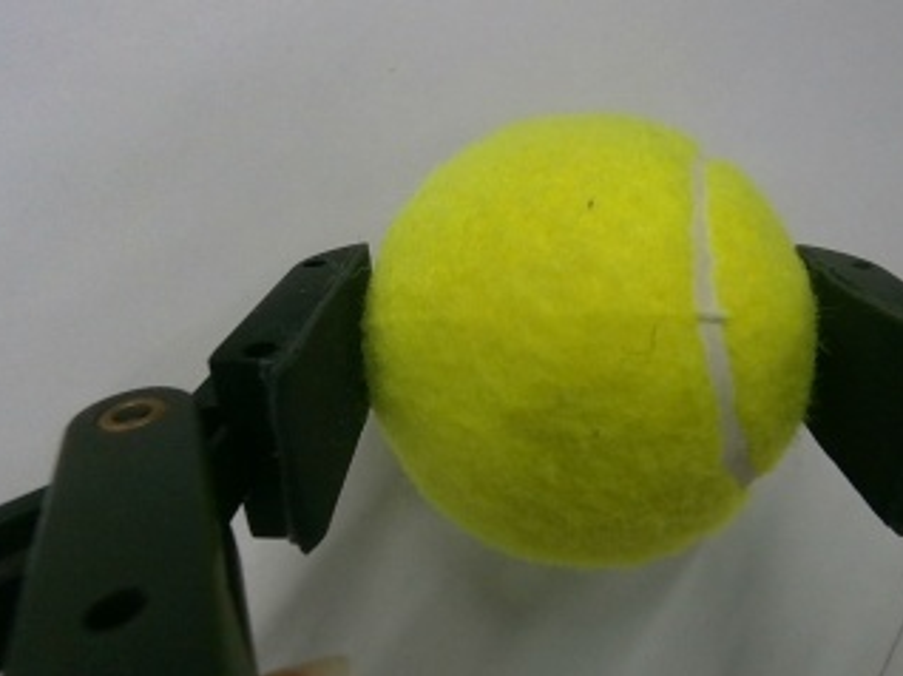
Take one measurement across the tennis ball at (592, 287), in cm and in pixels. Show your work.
Actual span ≈ 5.4 cm
Edge pixels: (592, 115), (592, 566)
Span in pixels = 566 - 115 = 451 px
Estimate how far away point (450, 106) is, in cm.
14.8
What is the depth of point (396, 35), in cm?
15.3
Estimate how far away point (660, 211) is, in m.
0.063
